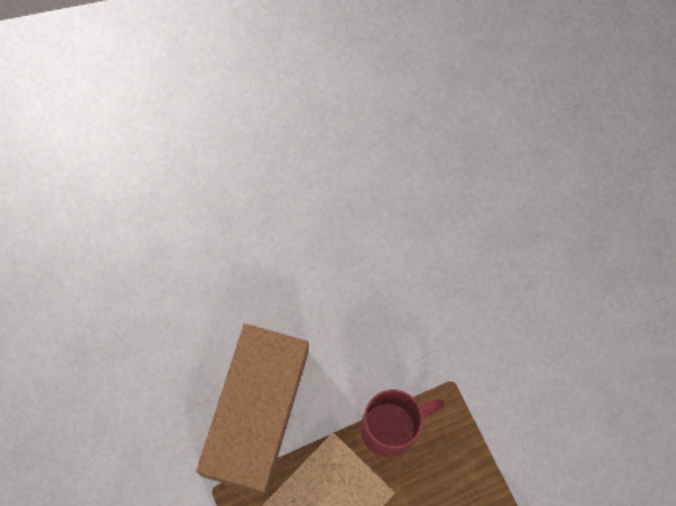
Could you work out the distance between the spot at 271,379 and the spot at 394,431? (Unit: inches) 6.9 in
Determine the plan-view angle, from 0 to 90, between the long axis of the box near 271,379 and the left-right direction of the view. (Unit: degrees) 75°
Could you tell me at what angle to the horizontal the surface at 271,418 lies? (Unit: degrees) 0°
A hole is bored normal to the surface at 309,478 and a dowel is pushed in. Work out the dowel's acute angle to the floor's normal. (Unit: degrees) 0°
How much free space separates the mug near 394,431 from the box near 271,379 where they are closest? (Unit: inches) 3.6 in
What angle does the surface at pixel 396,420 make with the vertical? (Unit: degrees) 90°
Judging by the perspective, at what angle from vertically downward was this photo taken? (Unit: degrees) 21°
